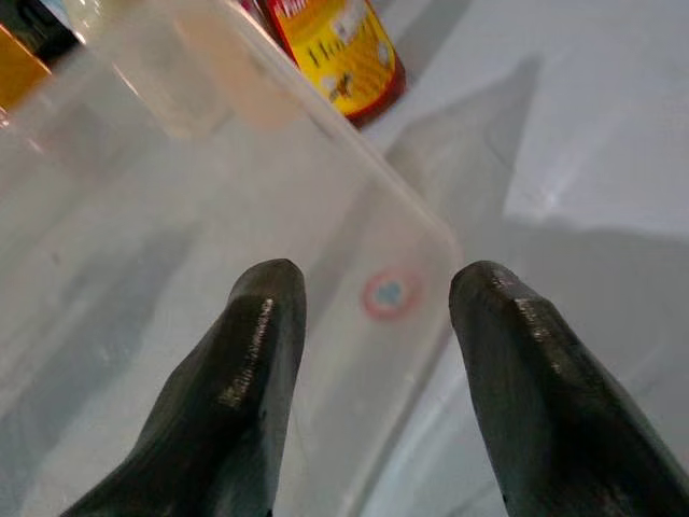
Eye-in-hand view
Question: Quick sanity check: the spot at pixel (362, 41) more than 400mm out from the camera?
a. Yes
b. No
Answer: b.

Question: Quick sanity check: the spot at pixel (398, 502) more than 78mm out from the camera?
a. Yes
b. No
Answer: a.

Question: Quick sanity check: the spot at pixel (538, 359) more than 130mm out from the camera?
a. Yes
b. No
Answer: b.

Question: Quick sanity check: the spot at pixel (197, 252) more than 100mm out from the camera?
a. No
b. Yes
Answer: b.

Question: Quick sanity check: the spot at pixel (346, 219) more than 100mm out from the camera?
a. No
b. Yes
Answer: b.

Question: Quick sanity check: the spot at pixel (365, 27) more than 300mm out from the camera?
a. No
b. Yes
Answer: a.

